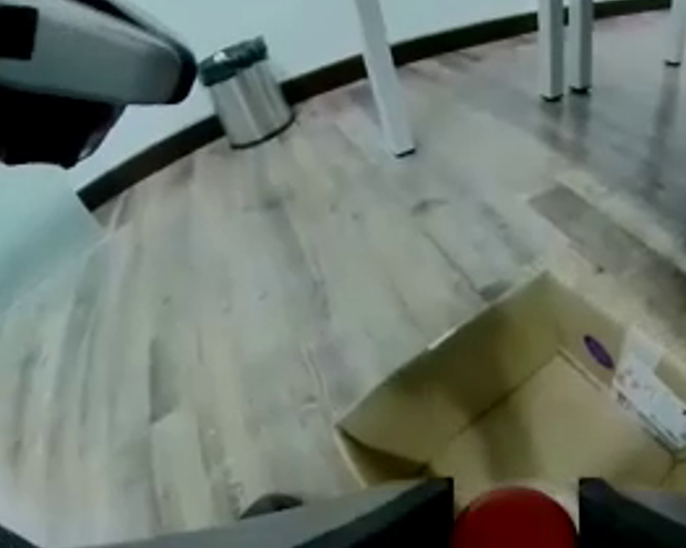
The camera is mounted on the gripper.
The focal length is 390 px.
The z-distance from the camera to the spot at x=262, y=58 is 49 inches.
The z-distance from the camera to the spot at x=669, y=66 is 38 inches.
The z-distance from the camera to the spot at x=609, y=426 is 15 inches.
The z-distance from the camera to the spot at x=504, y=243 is 26 inches.
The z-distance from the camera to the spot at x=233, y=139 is 56 inches.
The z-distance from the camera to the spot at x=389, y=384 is 15 inches.
